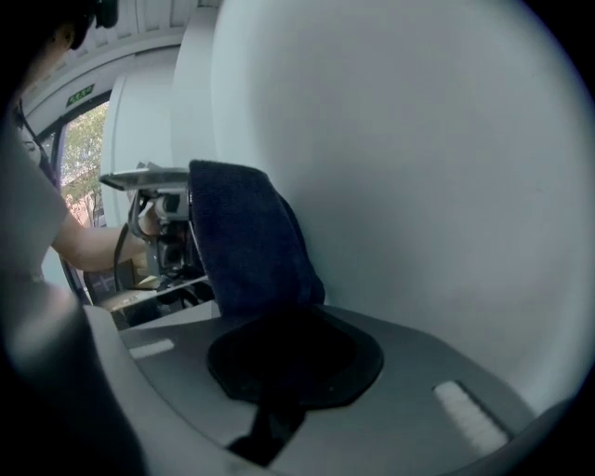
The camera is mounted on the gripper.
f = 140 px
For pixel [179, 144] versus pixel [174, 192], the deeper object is pixel [179, 144].
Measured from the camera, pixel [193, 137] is 45cm away.
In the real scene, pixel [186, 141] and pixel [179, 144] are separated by 3cm, point to point.
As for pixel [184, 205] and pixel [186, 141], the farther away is pixel [186, 141].
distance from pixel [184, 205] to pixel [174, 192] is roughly 2cm
